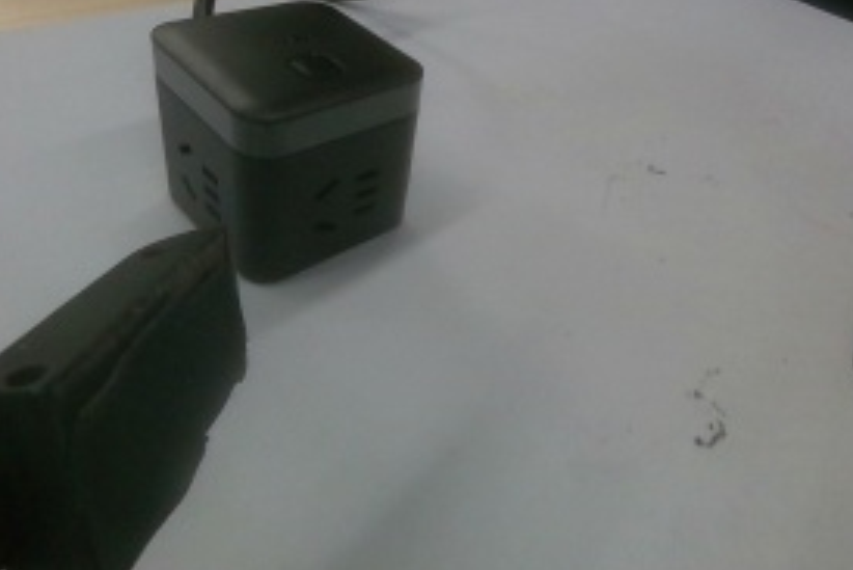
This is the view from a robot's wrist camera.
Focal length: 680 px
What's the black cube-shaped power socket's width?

I'd say 3.0 inches.

